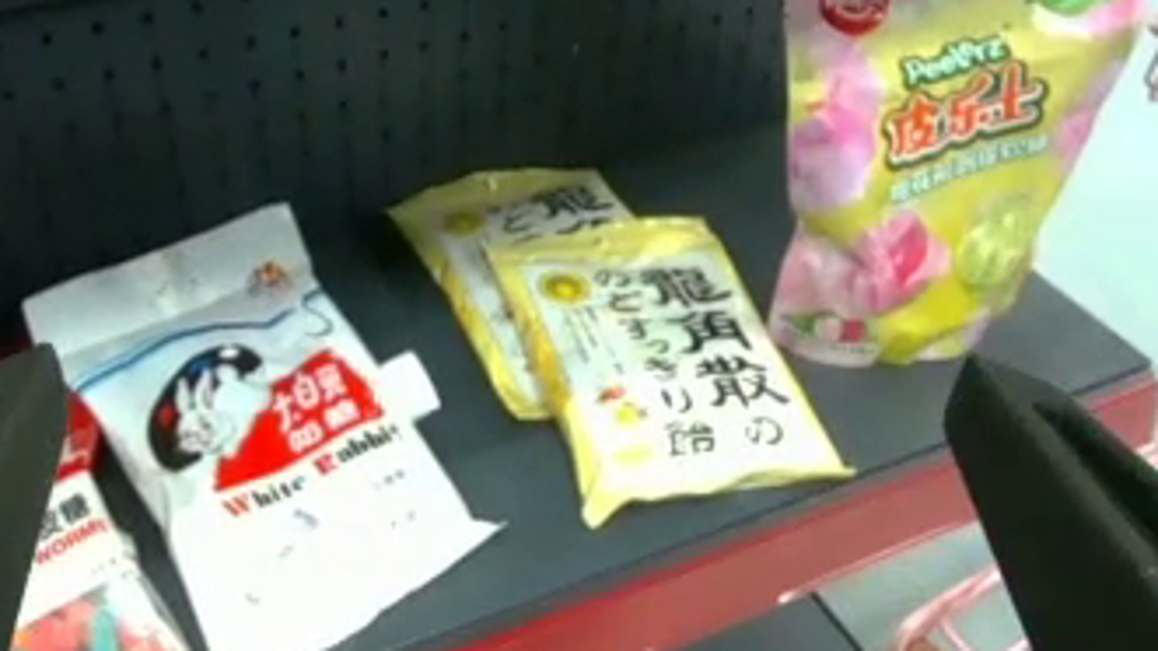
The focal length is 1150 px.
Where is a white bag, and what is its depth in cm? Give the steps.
Pixel: (285, 474)
Endpoints: (146, 495), (367, 353)
Size in the image = √((367 − 146)² + (495 − 353)²) = 263 px
Actual size ≈ 11.7 cm
Distance = focal length × actual size ÷ size in the image = 1150 × 11.7 ÷ 263 = 51.2 cm
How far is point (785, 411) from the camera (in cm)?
54.1
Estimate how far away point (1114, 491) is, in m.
0.106
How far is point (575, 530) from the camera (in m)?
0.507
